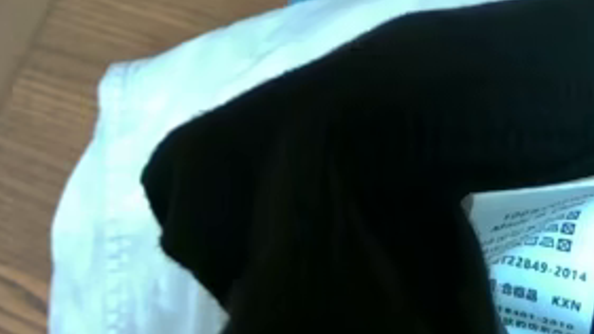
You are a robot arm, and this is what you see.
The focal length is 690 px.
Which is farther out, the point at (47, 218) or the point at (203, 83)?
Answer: The point at (47, 218)
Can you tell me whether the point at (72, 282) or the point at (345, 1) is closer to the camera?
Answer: The point at (345, 1)
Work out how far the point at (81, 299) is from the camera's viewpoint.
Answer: 317 millimeters
